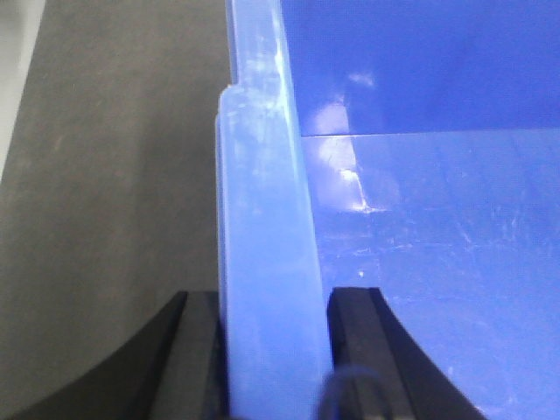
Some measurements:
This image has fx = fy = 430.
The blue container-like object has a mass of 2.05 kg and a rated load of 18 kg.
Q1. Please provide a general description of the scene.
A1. A large, glossy blue object resembling a plastic container fills the right side of the view, with a raised blue edge running down the middle. A dull grey-brown surface lies to the left, with a pale strip in the upper left corner. Dark gripper fingers are visible at the bottom, on either side of the raised edge.

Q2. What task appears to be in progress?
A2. The gripper appears to be positioned to grasp the edge of a blue object.

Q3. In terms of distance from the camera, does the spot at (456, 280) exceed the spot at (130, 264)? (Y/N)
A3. N

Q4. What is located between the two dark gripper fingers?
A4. The raised blue edge

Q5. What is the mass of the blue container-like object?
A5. 2.05 kg

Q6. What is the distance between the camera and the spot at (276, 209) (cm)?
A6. 11.0

